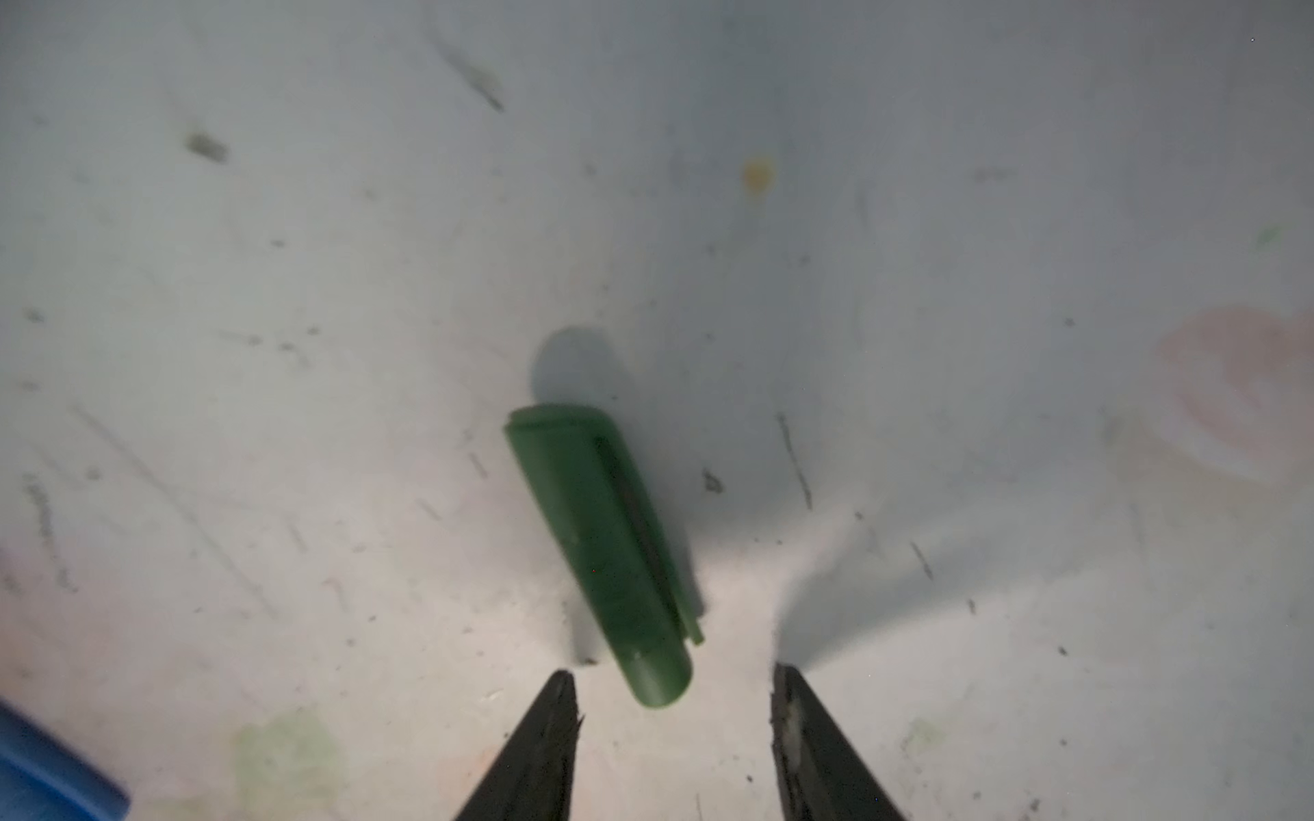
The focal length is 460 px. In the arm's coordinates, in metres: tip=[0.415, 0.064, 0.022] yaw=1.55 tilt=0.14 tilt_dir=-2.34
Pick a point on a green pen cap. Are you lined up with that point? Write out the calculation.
Green pen cap: at (568, 442)
Going straight down, the gripper lands at: (663, 694)
Offset right in the picture ≈ -0.015 m
Offset up in the picture ≈ 0.053 m
Picture right, in the arm's axes = (cos(yaw), sin(yaw)) = (cos(1.55), sin(1.55)) = (0.021, 1.000)
Picture up, in the arm's axes = (-sin(yaw), cos(yaw)) = (-1.000, 0.021)
Move = offset right * picture right + offset up * picture up = -0.015 * (0.021, 1.000) + 0.053 * (-1.000, 0.021) = (-0.053, -0.014) m
New position = tip + move = (0.415, 0.064) + (-0.053, -0.014) = (0.362, 0.050) m
Distance to move = sqrt((-0.053)^2 + (-0.014)^2) = 0.055 m
Lined up (within 0.02 m)? 0.055 >= 0.02, so no
